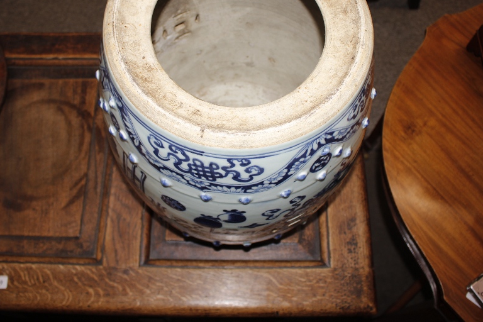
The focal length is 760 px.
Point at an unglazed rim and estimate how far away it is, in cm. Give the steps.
Position in the image: (224, 119)
Endpoints: (105, 25), (371, 48)
Span in pixels = sqrt((371 - 105)^2 + (48 - 25)^2) = 267 px
Real span ≈ 30.0 cm
Distance = focal length * real span / span in pixels = 760 * 30.0 / 267 = 85.4 cm
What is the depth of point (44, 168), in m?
1.19
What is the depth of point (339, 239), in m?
1.13
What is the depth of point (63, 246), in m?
1.13
